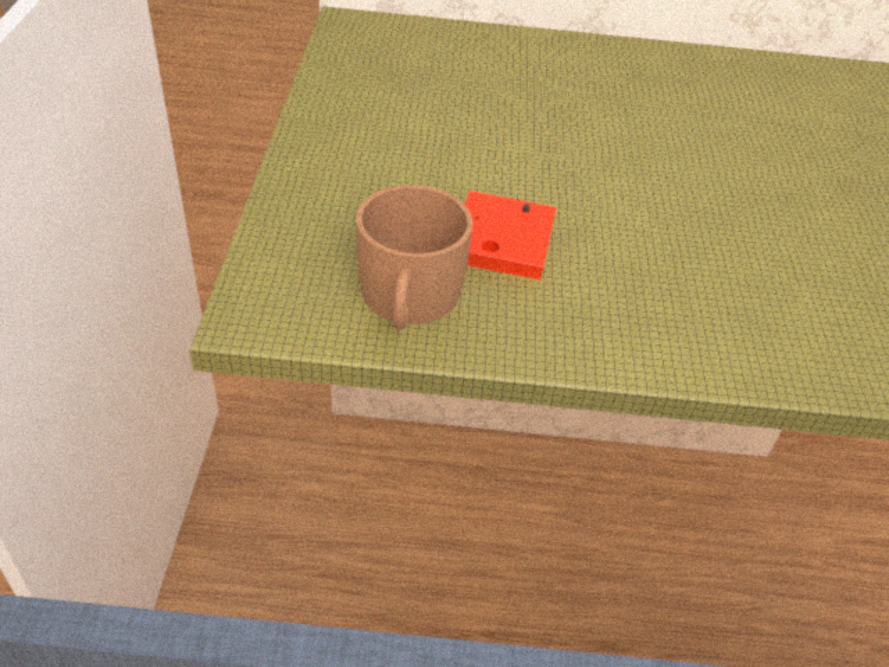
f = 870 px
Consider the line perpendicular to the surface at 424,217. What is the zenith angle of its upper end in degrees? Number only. 88
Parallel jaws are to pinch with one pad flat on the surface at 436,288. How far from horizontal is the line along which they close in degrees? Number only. 3
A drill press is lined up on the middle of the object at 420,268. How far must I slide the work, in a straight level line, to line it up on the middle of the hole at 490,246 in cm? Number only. 8.9
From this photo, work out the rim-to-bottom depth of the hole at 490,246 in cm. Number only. 1.2
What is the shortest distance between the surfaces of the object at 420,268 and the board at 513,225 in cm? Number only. 0.9
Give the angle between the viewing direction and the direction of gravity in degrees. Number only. 45
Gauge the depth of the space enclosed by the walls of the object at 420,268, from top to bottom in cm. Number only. 7.3
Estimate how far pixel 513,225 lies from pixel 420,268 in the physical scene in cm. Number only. 17.0
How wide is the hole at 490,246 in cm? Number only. 1.8
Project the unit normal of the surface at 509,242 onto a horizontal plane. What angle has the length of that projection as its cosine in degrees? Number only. 90
